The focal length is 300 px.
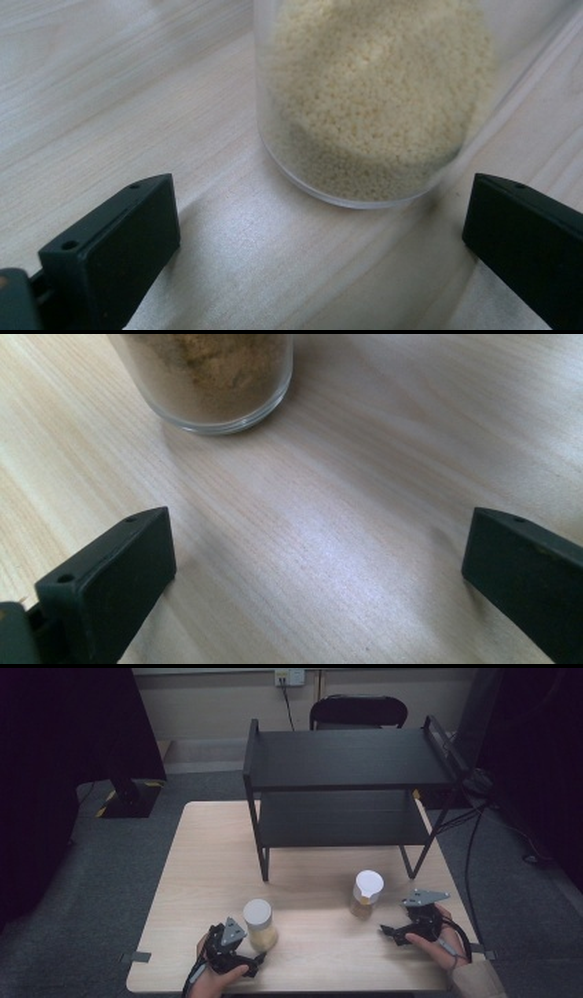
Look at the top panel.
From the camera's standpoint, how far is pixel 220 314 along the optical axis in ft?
0.368

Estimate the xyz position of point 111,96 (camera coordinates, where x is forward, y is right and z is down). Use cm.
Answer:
(14.8, -8.9, -3.4)

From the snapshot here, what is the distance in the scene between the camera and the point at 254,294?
115 mm

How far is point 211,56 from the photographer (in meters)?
0.161

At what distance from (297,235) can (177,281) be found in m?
0.048

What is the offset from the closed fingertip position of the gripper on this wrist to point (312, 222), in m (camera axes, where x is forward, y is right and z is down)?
(0.014, -0.001, 0.018)

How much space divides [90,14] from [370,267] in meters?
0.202

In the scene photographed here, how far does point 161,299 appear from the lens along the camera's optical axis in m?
0.097

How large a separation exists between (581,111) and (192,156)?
0.640 feet

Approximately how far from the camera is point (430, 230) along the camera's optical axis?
11.8 centimetres

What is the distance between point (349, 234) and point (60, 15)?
0.199 meters

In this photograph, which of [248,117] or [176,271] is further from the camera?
[248,117]

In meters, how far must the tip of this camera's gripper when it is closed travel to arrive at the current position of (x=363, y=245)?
0.035

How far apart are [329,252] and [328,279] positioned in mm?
11

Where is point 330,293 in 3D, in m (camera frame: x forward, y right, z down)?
(0.116, 0.016, 0.050)

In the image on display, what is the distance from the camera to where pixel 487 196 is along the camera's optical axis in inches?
3.37

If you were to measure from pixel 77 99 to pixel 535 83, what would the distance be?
238 millimetres

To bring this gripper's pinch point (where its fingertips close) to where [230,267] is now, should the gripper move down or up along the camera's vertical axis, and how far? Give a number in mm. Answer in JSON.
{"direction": "down", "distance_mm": 34}

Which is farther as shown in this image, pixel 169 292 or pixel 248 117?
pixel 248 117

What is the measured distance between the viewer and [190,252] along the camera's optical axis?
11.8 centimetres

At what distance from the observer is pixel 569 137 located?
14.5 centimetres

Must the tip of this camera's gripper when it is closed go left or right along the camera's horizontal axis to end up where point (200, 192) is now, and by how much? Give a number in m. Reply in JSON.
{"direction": "left", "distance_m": 0.050}

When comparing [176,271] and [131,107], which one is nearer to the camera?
[176,271]

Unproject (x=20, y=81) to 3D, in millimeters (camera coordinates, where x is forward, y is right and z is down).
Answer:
(149, -137, -42)

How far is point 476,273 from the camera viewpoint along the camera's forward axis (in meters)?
0.104
